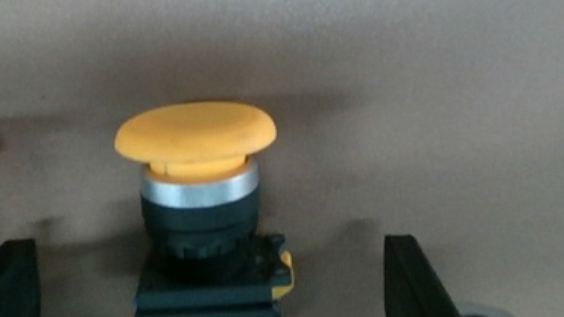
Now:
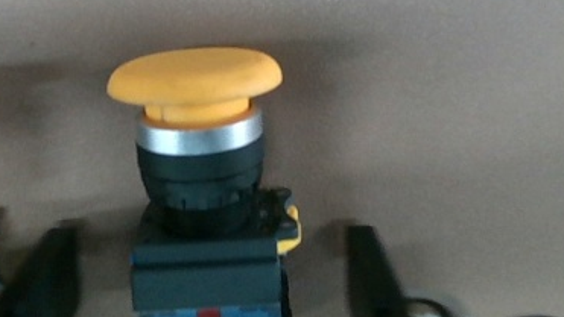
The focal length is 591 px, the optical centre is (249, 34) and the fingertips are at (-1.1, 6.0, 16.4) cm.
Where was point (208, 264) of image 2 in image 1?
[207, 309]
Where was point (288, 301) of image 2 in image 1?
out of view
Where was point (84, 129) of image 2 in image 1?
[92, 177]
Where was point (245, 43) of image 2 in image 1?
[242, 91]
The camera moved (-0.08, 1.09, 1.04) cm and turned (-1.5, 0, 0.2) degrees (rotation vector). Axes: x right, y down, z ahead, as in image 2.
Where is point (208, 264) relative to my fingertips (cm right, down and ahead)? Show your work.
Same point in image 1: (207, 309)
Lens distortion: small
Without the rotation = (207, 309) rotated by (1.5, 0, -0.2) degrees = (208, 291)
Disparity in y = 291 - 264 = 27 px
Pixels from centre = 291 - 34 = 257 px
Depth = (focal length * move down - pixels from centre * move ahead) / disparity = (591 * 1.09 - 257 * 1.04) / 27 = (644.19 - 267.28) / 27 = 376.91 / 27 = 14.0 cm
Right of the camera = (x - centre x) * depth / focal length = (208 - 249) * 14.0 / 591 = -1.0 cm
Down from the camera = (y - centre y) * depth / focal length = (264 - 34) * 14.0 / 591 = 5.4 cm
Offset = (right, down, depth) - fingertips = (-1.0, 5.4, 14.0) - (-1.1, 6.0, 16.4) = (0.1, -0.6, -2.4) cm
Between the fingers? yes
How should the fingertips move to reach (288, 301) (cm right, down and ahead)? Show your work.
Same point in image 1: out of view, so can't triangulate
Depth ~ 14.7 cm
Right of the camera = (x - centre x) * depth / focal length = (288 - 249) * 14.7 / 591 = 1.0 cm
Down from the camera = (y - centre y) * depth / focal length = (301 - 34) * 14.7 / 591 = 6.6 cm
Offset = (right, down, depth) - fingertips = (1.0, 6.6, 14.7) - (-1.1, 6.0, 16.4) = (2.1, 0.6, -1.7) cm
Between the fingers? maybe
